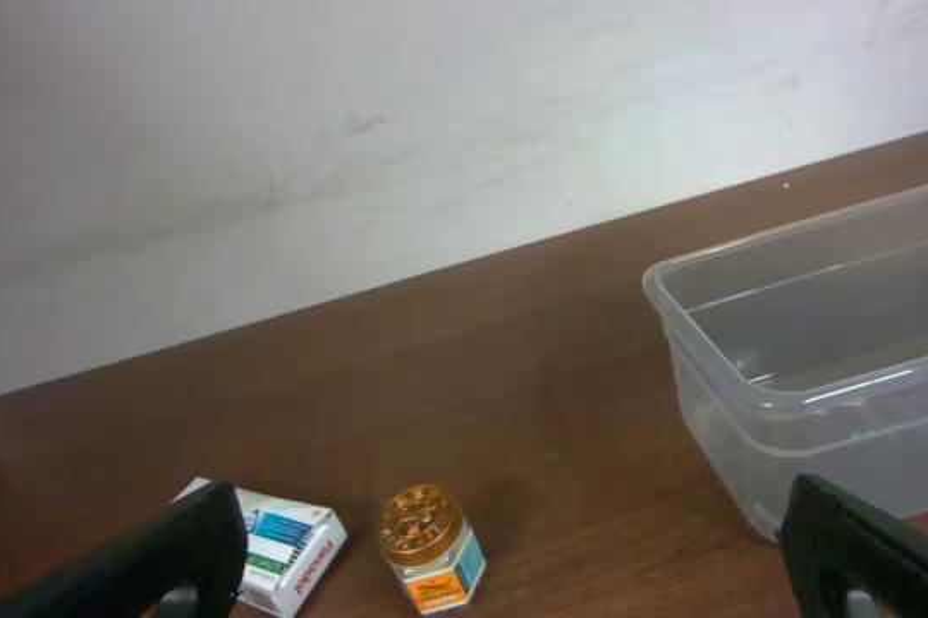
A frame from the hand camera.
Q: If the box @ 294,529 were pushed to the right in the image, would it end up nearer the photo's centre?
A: yes
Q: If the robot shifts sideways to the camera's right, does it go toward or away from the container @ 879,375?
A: toward
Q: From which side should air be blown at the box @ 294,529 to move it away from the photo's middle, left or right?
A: right
